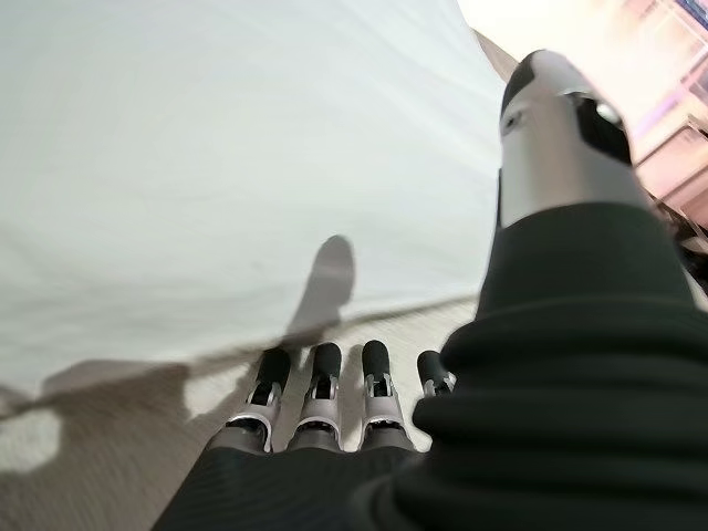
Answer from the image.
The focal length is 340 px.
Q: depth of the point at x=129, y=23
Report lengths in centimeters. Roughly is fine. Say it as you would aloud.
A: Sixteen centimetres.
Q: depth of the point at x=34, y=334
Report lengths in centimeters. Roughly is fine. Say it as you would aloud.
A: Ten centimetres.
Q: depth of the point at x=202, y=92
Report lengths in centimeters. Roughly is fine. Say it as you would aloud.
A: Seventeen centimetres.
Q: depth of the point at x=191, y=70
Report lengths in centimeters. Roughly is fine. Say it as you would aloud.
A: Seventeen centimetres.
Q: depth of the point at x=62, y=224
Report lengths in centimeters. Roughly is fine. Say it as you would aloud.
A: Eleven centimetres.
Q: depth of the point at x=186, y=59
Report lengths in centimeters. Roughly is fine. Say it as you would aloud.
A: Seventeen centimetres.
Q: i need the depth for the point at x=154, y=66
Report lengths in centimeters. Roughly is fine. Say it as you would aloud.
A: Sixteen centimetres.
